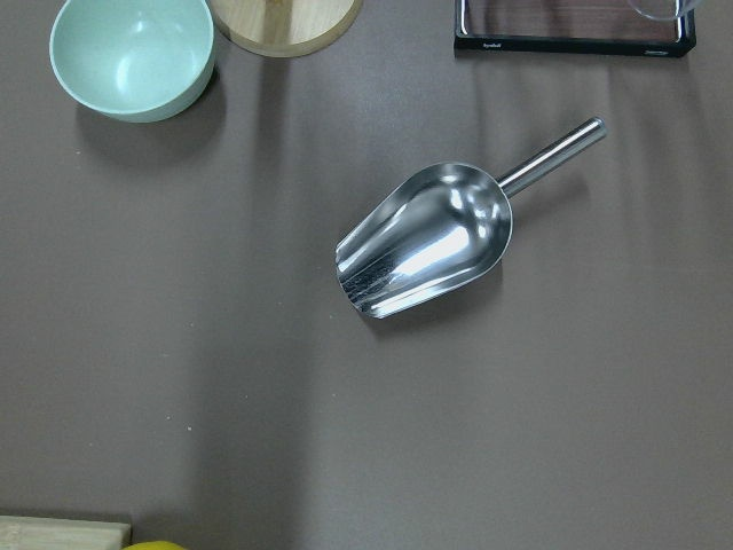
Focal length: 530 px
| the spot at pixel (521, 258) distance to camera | 446mm. |
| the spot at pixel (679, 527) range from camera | 404mm. |
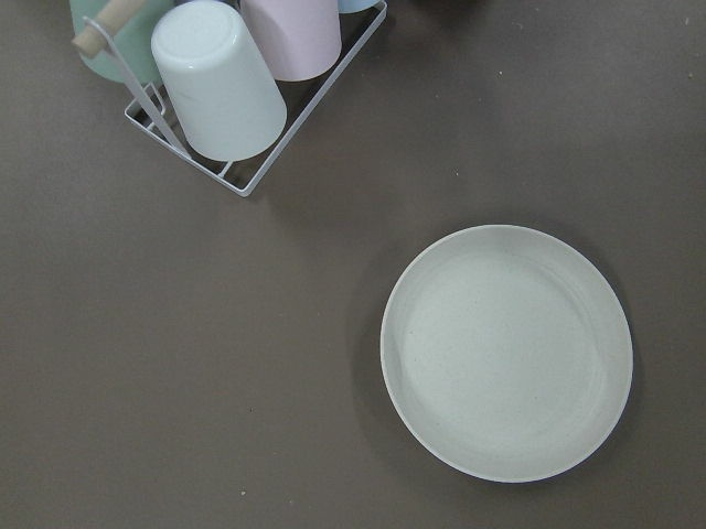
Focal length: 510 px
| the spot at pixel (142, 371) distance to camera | 419mm. |
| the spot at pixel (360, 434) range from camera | 412mm. |
